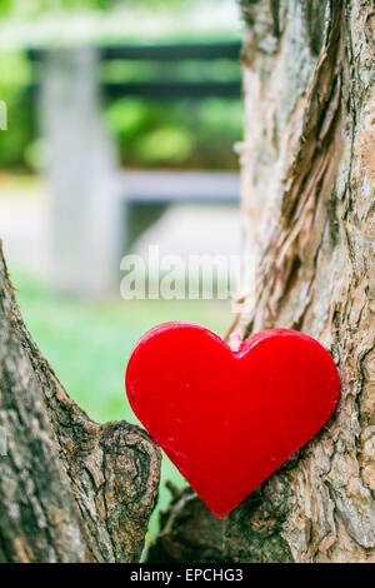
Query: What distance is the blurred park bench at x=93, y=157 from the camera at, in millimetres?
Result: 3250mm
